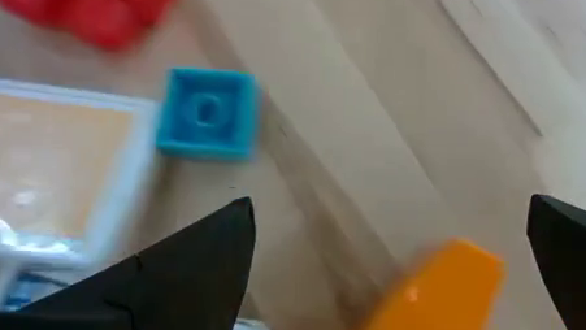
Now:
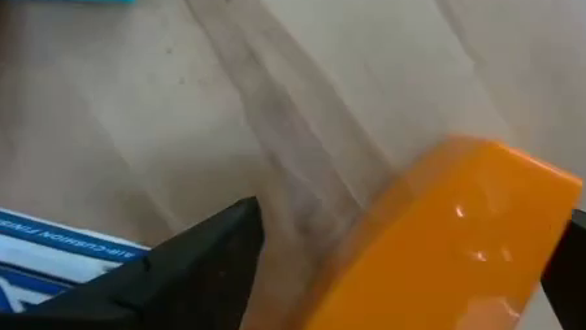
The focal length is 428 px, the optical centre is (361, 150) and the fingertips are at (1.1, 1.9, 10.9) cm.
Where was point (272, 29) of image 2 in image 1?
[325, 178]
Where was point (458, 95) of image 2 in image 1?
[436, 217]
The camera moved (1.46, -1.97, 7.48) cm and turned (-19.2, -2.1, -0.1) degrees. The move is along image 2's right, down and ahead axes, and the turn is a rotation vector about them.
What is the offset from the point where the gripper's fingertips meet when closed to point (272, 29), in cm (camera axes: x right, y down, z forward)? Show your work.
Match in image 1: (325, 178)
Lens distortion: small
With the camera's turn undone = (325, 178) rotated by (19.2, 2.1, 0.1) degrees = (340, 32)
Disparity in x = 340 − 272 = 68 px
Pixels from centre = 340 − 361 = -21 px
Depth = (focal length × move right − pixels from centre × move ahead) / disparity = (428 × 1.46 − (-21) × 7.48) / 68 = (624.88 − (-157.08)) / 68 = 781.96 / 68 = 11.5 cm
Right of the camera = (x − centre x) × depth / focal length = (272 − 361) × 11.5 / 428 = -2.4 cm
Down from the camera = (y − centre y) × depth / focal length = (29 − 150) × 11.5 / 428 = -3.3 cm
Offset = (right, down, depth) − fingertips = (-2.4, -3.3, 11.5) − (1.1, 1.9, 10.9) = (-3.5, -5.2, 0.6) cm
Between the fingers? no
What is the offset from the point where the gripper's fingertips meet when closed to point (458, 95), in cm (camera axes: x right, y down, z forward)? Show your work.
Match in image 1: (436, 217)
Lens distortion: small
With the camera's turn undone = (436, 217) rotated by (19.2, 2.1, 0.1) degrees = (453, 72)
Disparity in y = 72 − 95 = -23 px
Pixels from centre = 72 − 150 = -78 px
Depth = (focal length × move down − pixels from centre × move ahead) / disparity = (428 × (-1.97) − (-78) × 7.48) / (-23) = (-843.16 − (-583.44)) / (-23) = -259.72 / (-23) = 11.3 cm
Right of the camera = (x − centre x) × depth / focal length = (458 − 361) × 11.3 / 428 = 2.6 cm
Down from the camera = (y − centre y) × depth / focal length = (95 − 150) × 11.3 / 428 = -1.5 cm
Offset = (right, down, depth) − fingertips = (2.6, -1.5, 11.3) − (1.1, 1.9, 10.9) = (1.5, -3.4, 0.4) cm
Between the fingers? no
